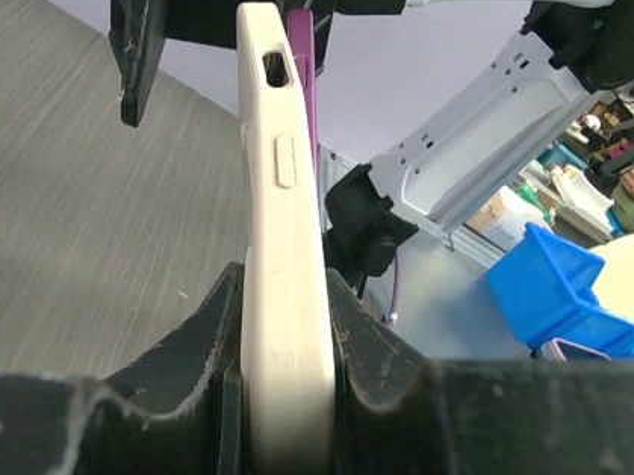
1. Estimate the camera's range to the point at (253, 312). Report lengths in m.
0.087
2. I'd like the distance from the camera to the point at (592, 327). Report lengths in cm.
85.1
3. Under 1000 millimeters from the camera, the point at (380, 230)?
yes
